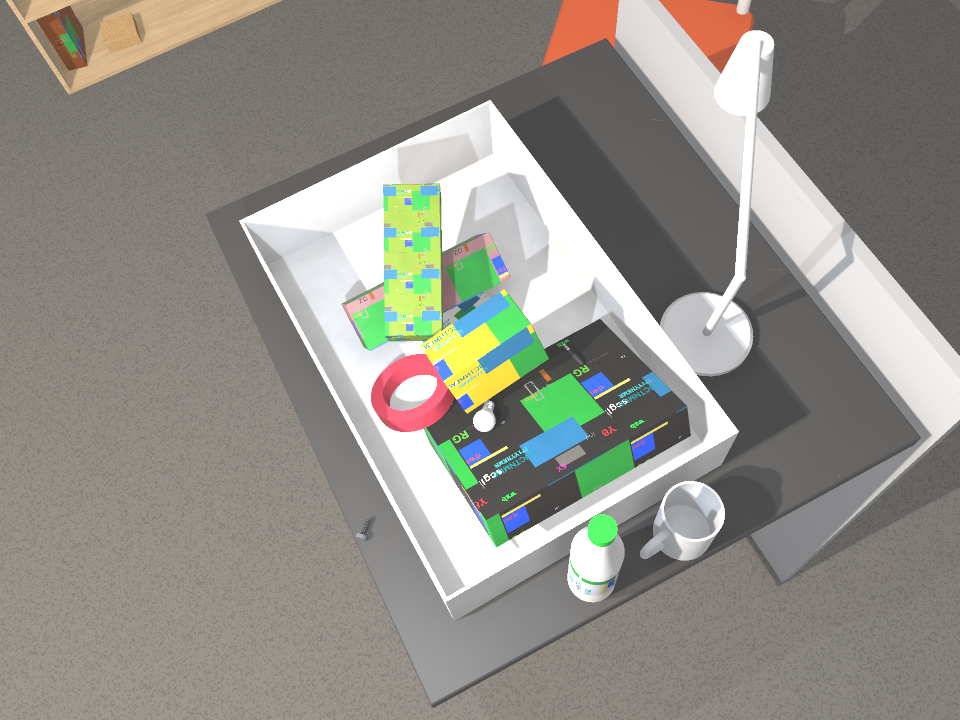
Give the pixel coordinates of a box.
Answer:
(485, 351)

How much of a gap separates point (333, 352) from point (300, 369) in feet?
0.171

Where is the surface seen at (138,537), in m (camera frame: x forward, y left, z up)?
(2.147, 0.791, -0.411)

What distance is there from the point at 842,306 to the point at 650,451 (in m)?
0.389

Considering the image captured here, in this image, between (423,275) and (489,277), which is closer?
(423,275)

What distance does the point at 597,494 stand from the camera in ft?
3.947

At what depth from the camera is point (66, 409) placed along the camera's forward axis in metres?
2.301

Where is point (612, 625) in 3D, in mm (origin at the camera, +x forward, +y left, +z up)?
(2000, -286, -573)

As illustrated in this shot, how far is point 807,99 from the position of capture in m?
2.583

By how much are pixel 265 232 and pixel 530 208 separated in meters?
0.394

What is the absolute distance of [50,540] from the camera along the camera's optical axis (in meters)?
2.156

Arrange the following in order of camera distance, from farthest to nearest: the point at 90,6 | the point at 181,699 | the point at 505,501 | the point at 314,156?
the point at 90,6, the point at 314,156, the point at 181,699, the point at 505,501

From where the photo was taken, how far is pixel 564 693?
76.60 inches

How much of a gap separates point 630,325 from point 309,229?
491 millimetres

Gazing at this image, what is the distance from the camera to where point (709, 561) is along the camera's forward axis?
6.716 ft

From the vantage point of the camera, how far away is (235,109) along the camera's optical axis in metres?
2.688

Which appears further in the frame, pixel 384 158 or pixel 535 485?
pixel 384 158

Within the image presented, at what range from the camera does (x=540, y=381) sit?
1200 mm
